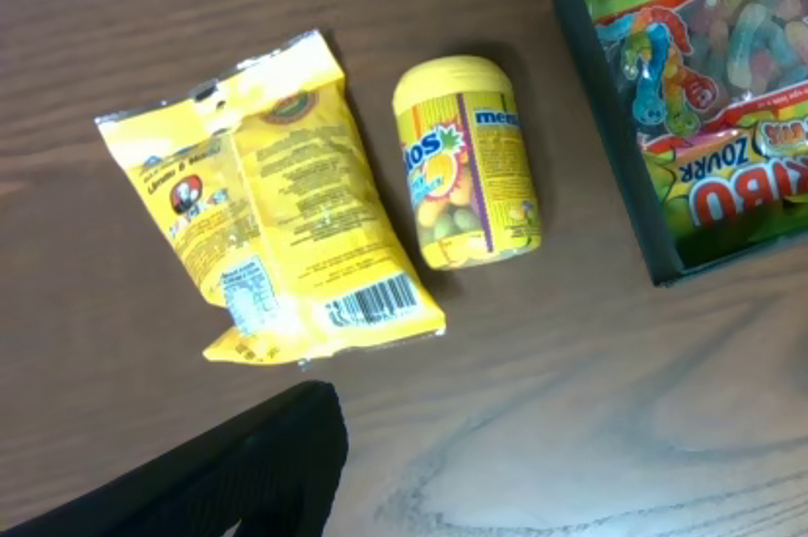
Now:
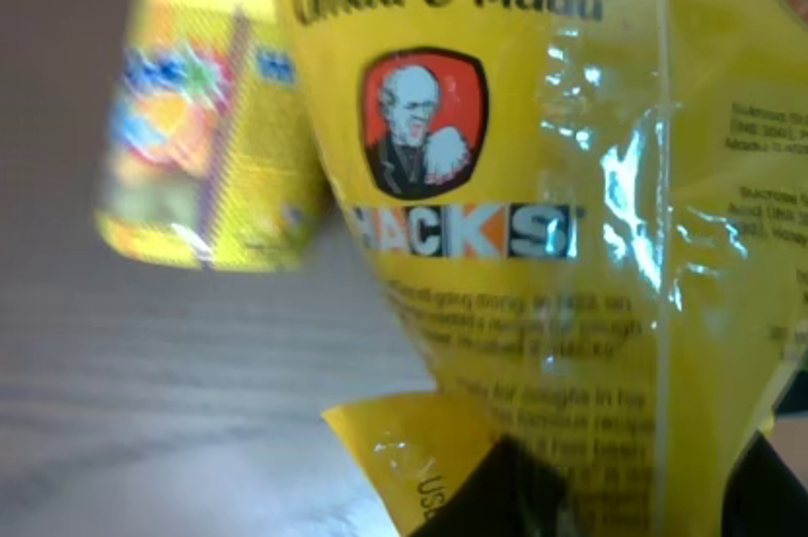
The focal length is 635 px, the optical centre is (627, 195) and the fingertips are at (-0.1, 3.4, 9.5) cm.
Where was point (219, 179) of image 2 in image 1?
[479, 193]
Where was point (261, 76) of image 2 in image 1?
[478, 123]
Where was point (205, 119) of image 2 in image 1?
[458, 159]
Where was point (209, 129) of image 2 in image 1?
[462, 164]
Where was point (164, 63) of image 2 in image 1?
[423, 138]
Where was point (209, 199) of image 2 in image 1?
[478, 207]
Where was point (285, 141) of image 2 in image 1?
[503, 158]
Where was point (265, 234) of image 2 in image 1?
[516, 219]
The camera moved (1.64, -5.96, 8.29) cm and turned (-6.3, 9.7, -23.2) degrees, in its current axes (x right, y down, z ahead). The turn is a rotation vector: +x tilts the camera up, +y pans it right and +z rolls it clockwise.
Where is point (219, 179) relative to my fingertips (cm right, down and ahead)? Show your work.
Match in image 1: (479, 193)
Lens distortion: small
Corrected for the turn = (479, 193) rotated by (6.3, -9.7, 23.2) degrees = (389, 38)
Disparity in x = 389 - 219 = 170 px
Pixels from centre = 389 - 627 = -238 px
Depth = (focal length * move right - pixels from centre * move ahead) / disparity = (635 * 1.64 - (-238) * 8.29) / 170 = (1041.4 - (-1973.02)) / 170 = 3014.42 / 170 = 17.7 cm
Right of the camera = (x - centre x) * depth / focal length = (219 - 627) * 17.7 / 635 = -11.4 cm
Down from the camera = (y - centre y) * depth / focal length = (179 - 195) * 17.7 / 635 = -0.4 cm
From the fingertips = (right, down, depth) - fingertips = (-11.4, -0.4, 17.7) - (-0.1, 3.4, 9.5) = (-11.3, -3.8, 8.2) cm
Between the fingers? no
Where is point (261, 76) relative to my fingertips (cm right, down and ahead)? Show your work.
Match in image 1: (478, 123)
Lens distortion: small
Corrected for the turn = (478, 123) rotated by (6.3, -9.7, 23.2) degrees = (416, -33)
Disparity in x = 416 - 261 = 155 px
Pixels from centre = 416 - 627 = -211 px
Depth = (focal length * move right - pixels from centre * move ahead) / disparity = (635 * 1.64 - (-211) * 8.29) / 155 = (1041.4 - (-1749.19)) / 155 = 2790.59 / 155 = 18.0 cm
Right of the camera = (x - centre x) * depth / focal length = (261 - 627) * 18.0 / 635 = -10.4 cm
Down from the camera = (y - centre y) * depth / focal length = (76 - 195) * 18.0 / 635 = -3.4 cm
From the fingertips = (right, down, depth) - fingertips = (-10.4, -3.4, 18.0) - (-0.1, 3.4, 9.5) = (-10.3, -6.8, 8.5) cm
Between the fingers? no
